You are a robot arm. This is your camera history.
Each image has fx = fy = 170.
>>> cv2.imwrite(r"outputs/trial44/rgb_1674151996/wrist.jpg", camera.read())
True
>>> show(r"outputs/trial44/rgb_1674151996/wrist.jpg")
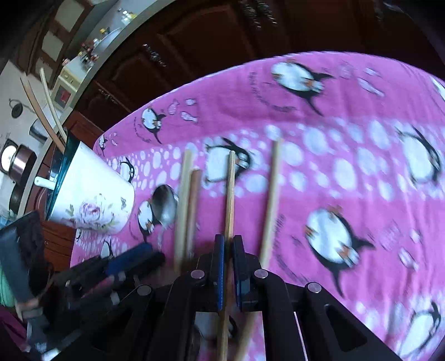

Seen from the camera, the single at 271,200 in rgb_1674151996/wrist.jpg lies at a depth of 13 cm.
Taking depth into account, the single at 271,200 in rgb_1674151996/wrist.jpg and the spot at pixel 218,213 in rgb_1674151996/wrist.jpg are 5 cm apart.
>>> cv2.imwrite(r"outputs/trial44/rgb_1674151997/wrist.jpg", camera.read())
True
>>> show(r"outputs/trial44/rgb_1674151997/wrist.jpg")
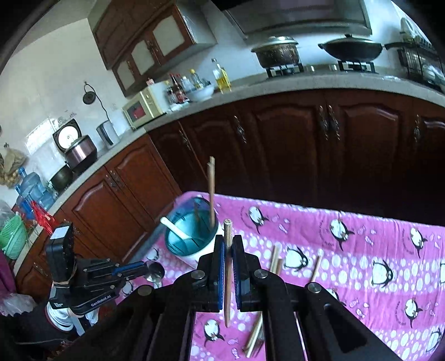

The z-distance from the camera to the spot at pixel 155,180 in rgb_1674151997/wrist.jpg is 129 cm.
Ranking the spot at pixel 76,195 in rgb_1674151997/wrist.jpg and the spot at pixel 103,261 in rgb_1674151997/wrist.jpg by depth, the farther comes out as the spot at pixel 76,195 in rgb_1674151997/wrist.jpg.
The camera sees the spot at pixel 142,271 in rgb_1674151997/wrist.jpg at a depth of 23 cm.
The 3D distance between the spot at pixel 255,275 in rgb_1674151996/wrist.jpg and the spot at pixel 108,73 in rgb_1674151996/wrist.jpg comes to 95 cm.
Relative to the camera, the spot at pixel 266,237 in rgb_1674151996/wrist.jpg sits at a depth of 12 cm.
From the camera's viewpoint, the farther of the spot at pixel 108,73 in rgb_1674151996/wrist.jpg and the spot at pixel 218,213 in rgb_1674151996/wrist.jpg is the spot at pixel 108,73 in rgb_1674151996/wrist.jpg.
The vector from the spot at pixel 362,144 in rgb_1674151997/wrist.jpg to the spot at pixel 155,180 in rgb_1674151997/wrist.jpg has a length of 136 cm.
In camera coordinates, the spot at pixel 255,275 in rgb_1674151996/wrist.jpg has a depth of 8 cm.
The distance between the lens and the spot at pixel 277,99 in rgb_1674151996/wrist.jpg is 13 cm.
